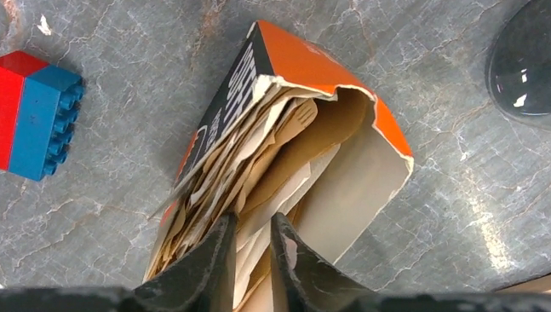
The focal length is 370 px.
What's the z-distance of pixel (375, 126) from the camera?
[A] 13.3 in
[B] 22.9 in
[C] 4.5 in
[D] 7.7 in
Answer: [C]
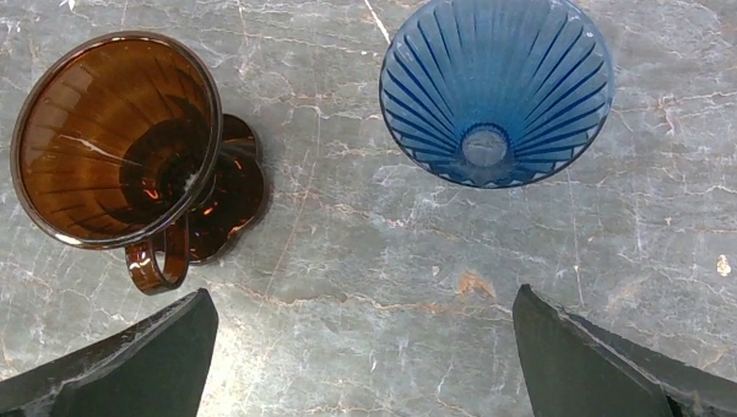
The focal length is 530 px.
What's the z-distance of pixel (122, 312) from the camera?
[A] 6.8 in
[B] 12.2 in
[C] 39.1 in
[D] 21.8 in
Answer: [B]
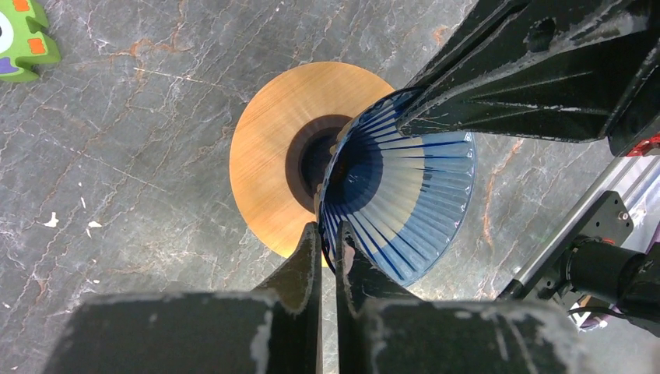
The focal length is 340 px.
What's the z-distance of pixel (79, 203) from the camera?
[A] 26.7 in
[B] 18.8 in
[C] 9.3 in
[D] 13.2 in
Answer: [C]
